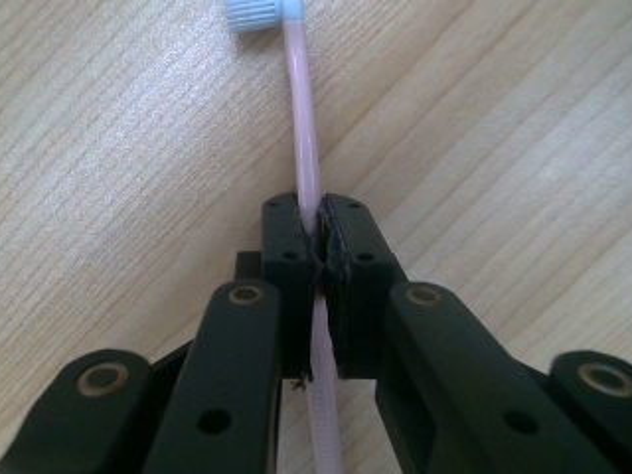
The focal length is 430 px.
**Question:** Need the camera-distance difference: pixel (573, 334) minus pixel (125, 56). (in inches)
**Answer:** Around 1.4 in.

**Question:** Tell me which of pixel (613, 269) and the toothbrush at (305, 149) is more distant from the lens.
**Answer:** Pixel (613, 269).

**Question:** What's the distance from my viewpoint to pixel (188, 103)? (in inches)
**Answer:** Around 4.0 in.

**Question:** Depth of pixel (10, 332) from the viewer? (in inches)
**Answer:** Around 4.3 in.

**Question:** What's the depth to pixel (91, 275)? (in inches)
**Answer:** Around 4.3 in.

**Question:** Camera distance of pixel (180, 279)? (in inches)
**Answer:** Around 4.4 in.

